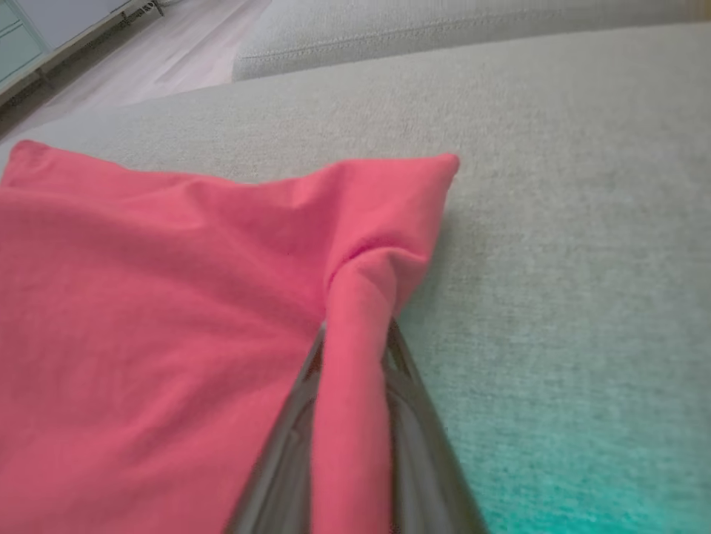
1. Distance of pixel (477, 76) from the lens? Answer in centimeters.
20.3 cm
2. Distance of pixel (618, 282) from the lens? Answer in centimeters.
10.0 cm
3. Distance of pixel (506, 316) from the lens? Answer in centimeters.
10.1 cm
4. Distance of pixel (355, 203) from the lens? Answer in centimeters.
10.8 cm
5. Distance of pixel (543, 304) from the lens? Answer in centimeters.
10.1 cm
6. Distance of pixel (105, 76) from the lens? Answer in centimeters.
192.1 cm
